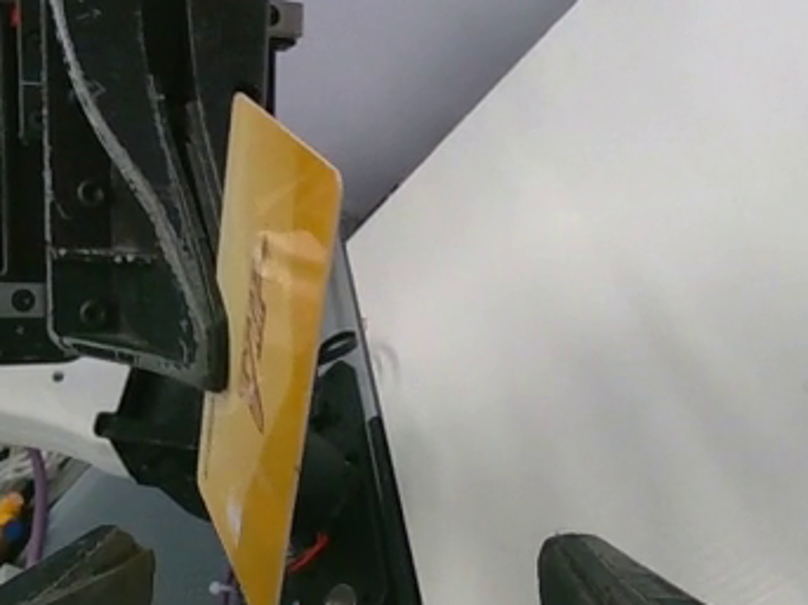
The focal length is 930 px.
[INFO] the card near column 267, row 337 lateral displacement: left by 13 mm
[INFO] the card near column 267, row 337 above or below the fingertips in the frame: above
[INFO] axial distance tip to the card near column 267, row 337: 29 mm
